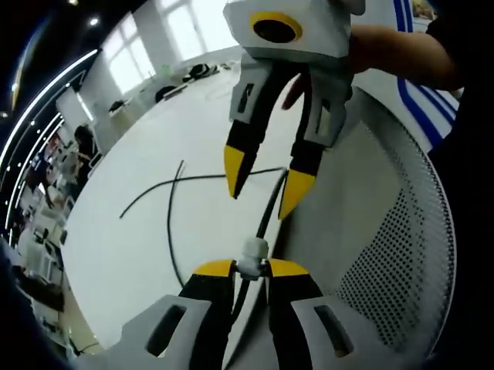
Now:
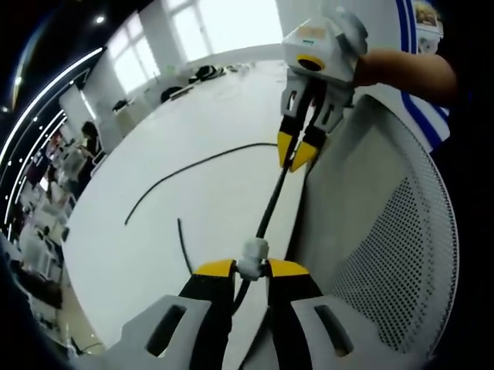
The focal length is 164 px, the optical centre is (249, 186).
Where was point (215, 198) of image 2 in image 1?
[205, 201]
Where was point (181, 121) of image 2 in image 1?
[174, 121]
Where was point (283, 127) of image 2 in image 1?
moved
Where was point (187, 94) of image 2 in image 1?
[180, 93]
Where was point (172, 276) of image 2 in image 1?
[164, 279]
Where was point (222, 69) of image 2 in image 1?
[216, 67]
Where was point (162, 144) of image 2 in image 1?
[155, 146]
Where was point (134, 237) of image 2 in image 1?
[128, 240]
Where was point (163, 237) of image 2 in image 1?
[155, 241]
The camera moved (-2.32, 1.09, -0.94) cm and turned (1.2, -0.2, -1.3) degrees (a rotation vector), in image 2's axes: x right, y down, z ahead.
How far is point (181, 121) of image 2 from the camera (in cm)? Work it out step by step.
Same point in image 1: (174, 121)
Lens distortion: too large to triangulate
Estimated depth ≈ 71.6 cm
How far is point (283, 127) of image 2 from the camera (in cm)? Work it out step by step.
Same point in image 1: it moved, so can't triangulate
Estimated depth ≈ 18.7 cm
